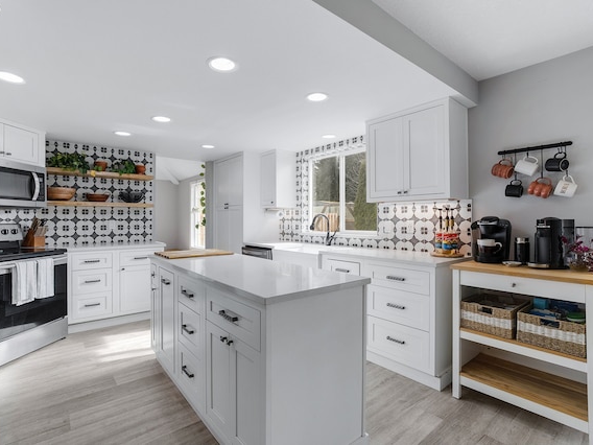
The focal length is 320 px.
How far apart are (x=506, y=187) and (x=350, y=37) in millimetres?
1698

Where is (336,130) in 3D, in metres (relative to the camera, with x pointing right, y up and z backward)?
(0.42, 0.98, -3.47)

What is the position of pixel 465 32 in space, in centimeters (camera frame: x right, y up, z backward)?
(106, 119, -207)

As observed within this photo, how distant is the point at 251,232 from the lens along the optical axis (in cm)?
450

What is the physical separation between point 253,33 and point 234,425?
1939mm

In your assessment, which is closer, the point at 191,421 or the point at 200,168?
the point at 191,421

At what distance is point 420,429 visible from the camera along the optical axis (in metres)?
1.91

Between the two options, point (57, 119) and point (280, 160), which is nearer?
point (57, 119)

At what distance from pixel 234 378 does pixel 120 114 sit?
2.56 metres

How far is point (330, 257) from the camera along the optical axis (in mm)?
3075

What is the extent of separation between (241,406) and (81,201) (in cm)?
371

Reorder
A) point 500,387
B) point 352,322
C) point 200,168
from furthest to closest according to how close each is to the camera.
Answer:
point 200,168, point 500,387, point 352,322

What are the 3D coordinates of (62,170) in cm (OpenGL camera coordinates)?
(-269, 59, -365)

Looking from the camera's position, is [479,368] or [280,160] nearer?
[479,368]

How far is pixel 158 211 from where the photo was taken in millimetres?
8194

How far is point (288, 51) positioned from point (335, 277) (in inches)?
51.1

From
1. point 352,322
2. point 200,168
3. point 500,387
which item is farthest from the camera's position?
point 200,168

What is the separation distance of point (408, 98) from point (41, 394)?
136 inches

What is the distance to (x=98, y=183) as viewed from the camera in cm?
412

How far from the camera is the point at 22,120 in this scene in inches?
120

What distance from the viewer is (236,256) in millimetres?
2627

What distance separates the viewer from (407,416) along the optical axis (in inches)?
80.7

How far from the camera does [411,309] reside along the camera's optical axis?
8.22 ft
